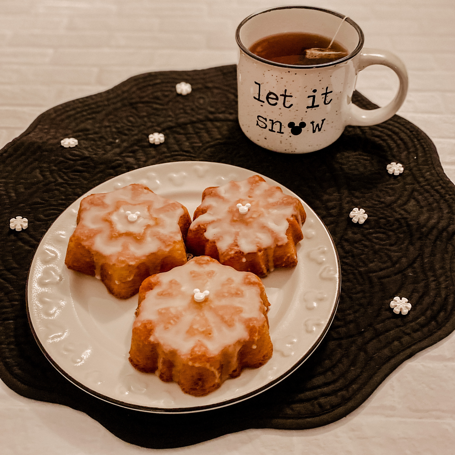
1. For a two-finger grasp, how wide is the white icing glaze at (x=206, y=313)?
Somewhere near 7.8 cm.
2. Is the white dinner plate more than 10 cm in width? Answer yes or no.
yes
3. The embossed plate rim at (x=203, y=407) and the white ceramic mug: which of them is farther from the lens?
The white ceramic mug sits farther back.
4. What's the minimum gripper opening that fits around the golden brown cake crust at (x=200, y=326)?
8.8 cm wide.
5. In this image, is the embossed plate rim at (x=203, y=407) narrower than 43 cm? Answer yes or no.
yes
